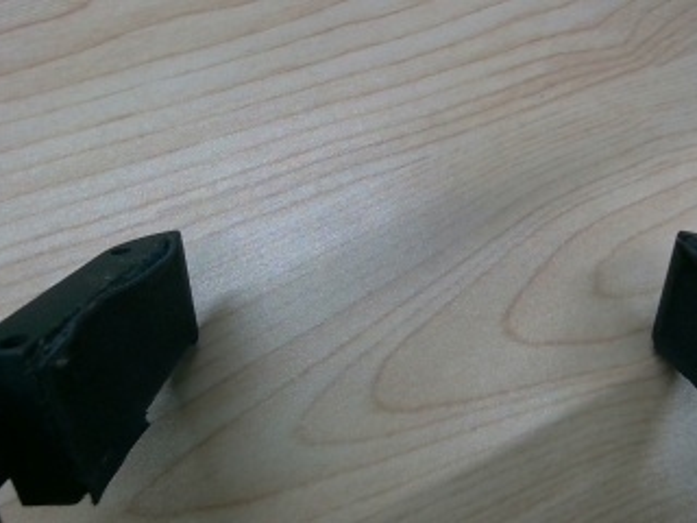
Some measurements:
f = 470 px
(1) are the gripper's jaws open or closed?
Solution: open
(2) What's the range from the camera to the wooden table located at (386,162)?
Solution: 11.3 cm
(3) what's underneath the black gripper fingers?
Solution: a light wood-grain surface
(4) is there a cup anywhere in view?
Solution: no, there's no cup in view.
